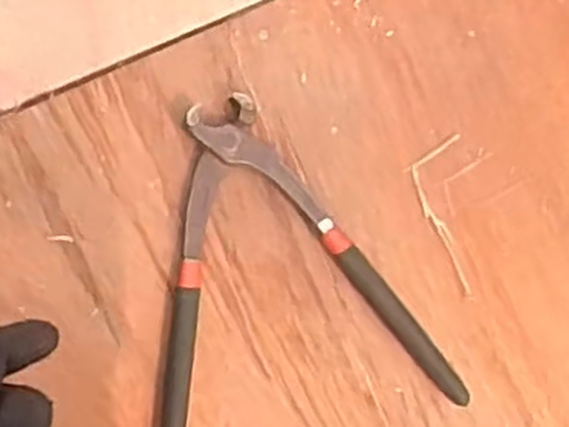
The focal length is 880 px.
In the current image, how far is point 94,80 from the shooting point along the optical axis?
498 mm

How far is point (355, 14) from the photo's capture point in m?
0.524

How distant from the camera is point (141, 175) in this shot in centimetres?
50.1

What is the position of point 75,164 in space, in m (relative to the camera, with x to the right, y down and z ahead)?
(-0.117, -0.027, 0.496)

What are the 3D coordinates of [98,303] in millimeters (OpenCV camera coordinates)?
(-106, 51, 497)

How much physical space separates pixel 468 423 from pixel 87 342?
232 mm

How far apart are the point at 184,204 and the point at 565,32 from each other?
25.3cm

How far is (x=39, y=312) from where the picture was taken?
49.1cm

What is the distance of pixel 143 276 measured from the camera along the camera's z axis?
0.498 meters

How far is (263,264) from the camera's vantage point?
51.3cm

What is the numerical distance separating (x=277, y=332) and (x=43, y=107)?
7.24 inches

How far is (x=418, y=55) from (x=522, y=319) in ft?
0.557

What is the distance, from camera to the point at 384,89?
20.65 inches

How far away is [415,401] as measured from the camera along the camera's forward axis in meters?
0.527

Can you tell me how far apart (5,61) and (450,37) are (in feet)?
0.840

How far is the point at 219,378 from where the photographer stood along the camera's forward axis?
50.8cm

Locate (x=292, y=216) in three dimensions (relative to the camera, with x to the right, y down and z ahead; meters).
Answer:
(0.005, 0.002, 0.513)

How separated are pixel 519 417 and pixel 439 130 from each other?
0.181 m
